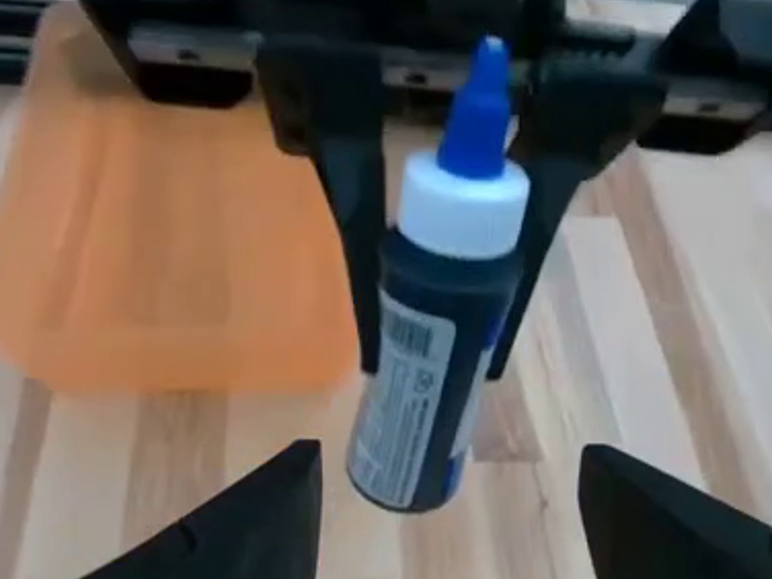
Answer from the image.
Moving straight along its axis, the tool tip reaches the level of the blue-capped bottle located at (452,263) after 4.8 cm.
Measured left/right from the fingertips, the blue cap located at (469,157) sits 0.6 cm to the right.
In the tool frame, the blue cap located at (469,157)'s up/down displacement from the approach line is 4.6 cm up.
The along-axis distance from the fingertips to the blue cap located at (469,157) works out to 4.9 cm.
In the wrist view, the vertical jog that puts the tool tip in line with the blue-capped bottle located at (452,263) is 2.3 cm up.
